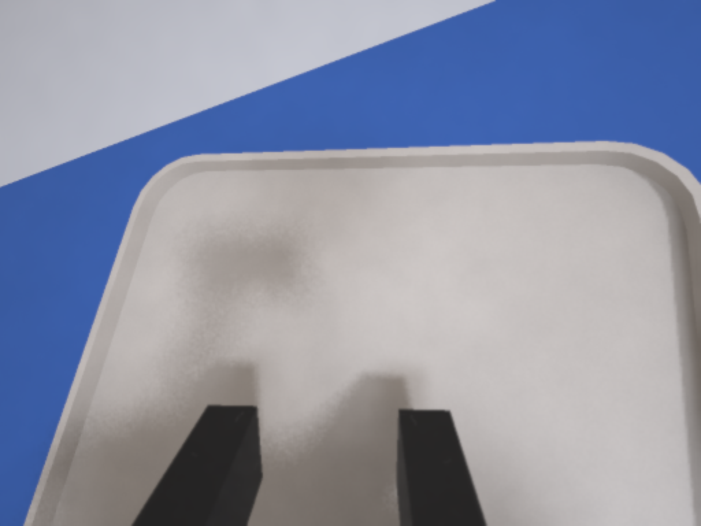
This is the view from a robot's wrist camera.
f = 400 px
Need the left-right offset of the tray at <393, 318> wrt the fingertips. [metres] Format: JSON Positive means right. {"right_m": 0.020}
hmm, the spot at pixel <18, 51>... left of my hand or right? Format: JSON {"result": "left"}
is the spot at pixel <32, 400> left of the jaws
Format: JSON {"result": true}
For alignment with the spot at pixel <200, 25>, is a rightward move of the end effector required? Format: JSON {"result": false}
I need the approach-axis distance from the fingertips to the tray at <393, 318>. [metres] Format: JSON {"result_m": 0.043}
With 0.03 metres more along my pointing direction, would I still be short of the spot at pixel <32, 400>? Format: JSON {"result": true}
